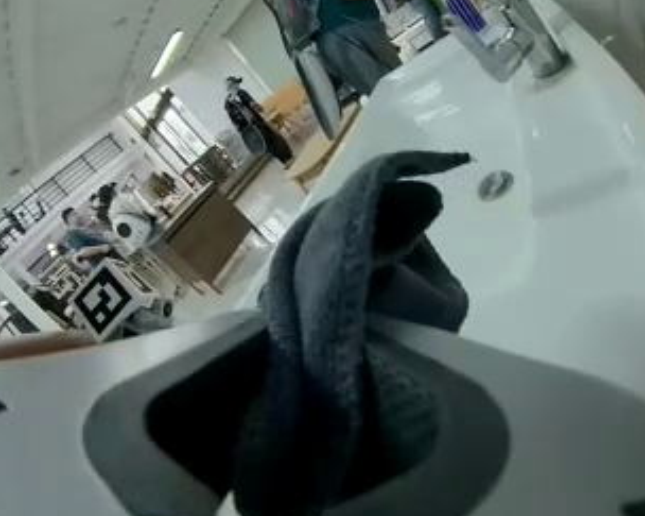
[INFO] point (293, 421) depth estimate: 8.9 centimeters
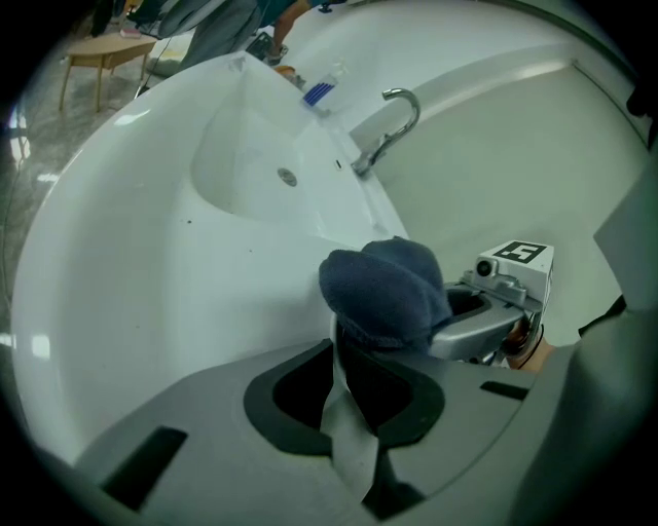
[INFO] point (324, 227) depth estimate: 40.6 centimeters
